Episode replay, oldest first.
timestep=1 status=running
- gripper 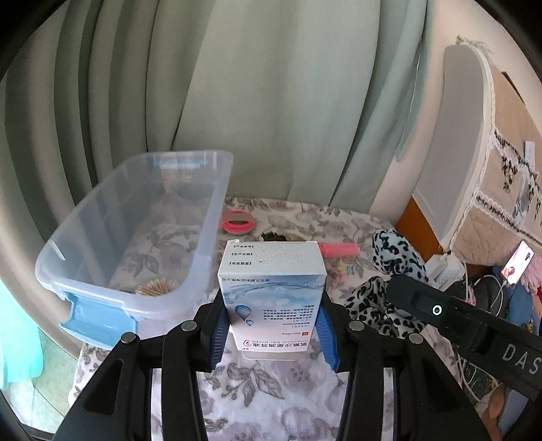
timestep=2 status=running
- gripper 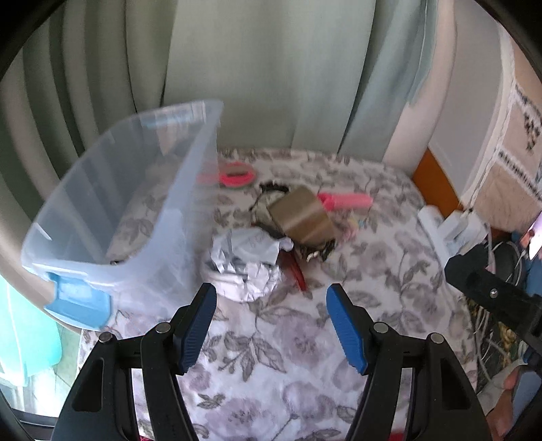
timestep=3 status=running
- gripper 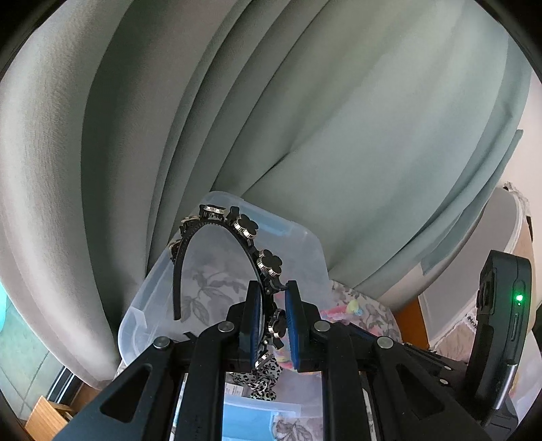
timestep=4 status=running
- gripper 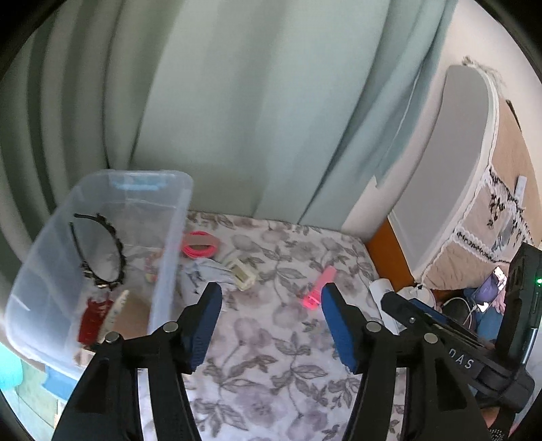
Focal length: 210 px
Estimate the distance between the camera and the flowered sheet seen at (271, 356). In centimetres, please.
28.6
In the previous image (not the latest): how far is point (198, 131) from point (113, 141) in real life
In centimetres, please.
15.6
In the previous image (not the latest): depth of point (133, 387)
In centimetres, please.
4.5
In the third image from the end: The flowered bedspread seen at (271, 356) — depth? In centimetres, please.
21.4
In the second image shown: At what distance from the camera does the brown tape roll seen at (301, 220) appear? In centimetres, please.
24.1
